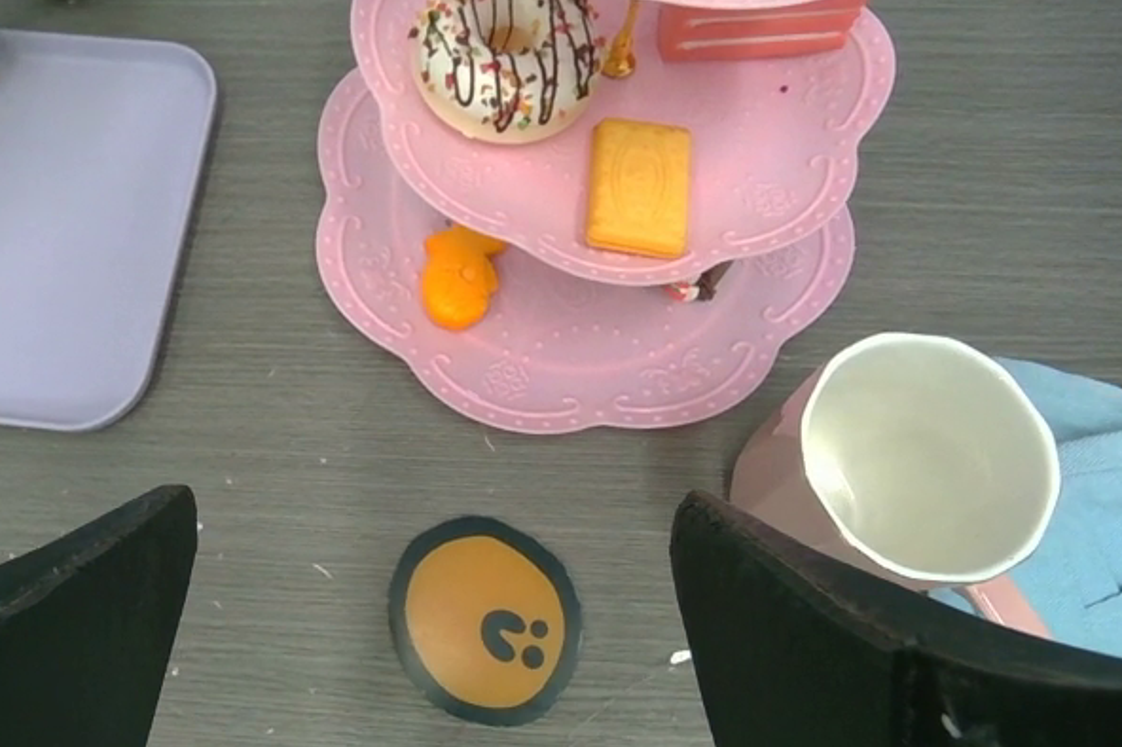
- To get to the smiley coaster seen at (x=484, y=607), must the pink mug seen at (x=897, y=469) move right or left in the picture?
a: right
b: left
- b
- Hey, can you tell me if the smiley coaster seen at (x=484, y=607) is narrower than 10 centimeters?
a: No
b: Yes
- b
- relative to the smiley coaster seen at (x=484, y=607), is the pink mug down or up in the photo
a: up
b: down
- a
